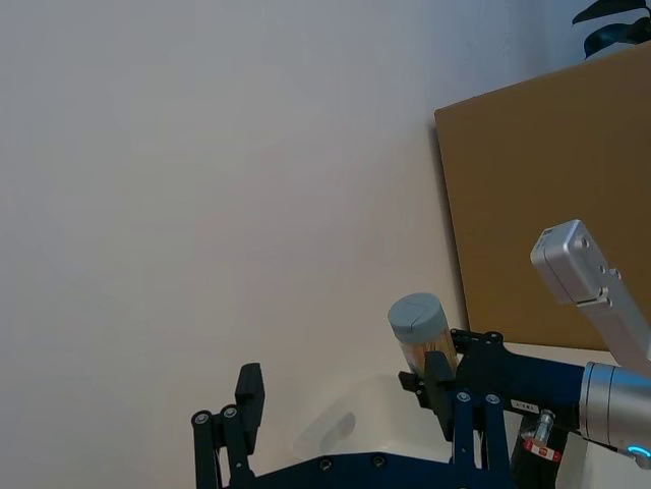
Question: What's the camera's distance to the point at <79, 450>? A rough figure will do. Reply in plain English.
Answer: The camera is 36 cm from the point at <79, 450>.

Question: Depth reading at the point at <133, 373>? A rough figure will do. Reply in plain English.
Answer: Looks like 40 cm.

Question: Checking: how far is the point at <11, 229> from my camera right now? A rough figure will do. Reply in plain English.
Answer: The point at <11, 229> sits about 34 cm away.

